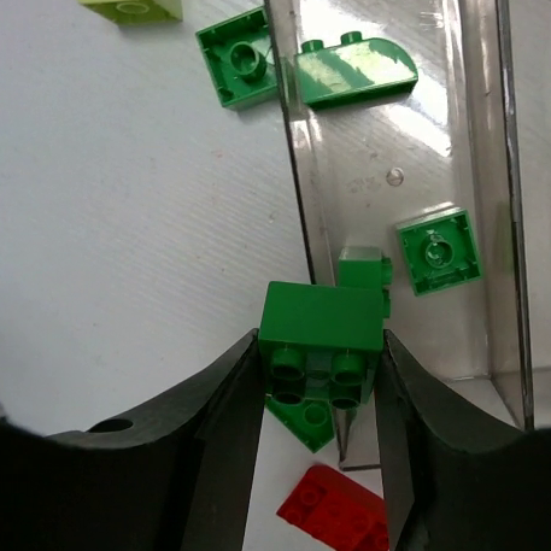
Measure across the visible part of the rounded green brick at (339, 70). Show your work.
Real span ≈ 4.5 cm
Edge pixels: (297, 79), (409, 56)
Span in the image = √((409 - 297)² + (79 - 56)²) = 114 px
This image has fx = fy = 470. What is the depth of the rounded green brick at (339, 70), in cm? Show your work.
Distance from the camera = focal length × real span / span in the image = 470 × 4.5 / 114 = 18.6 cm
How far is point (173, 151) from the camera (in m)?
0.231
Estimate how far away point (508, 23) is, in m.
0.156
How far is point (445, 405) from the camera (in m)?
0.087
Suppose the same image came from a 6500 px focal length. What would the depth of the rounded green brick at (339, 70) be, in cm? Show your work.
Distance from the camera = focal length × real span / span in the image = 6500 × 4.5 / 114 = 256.6 cm
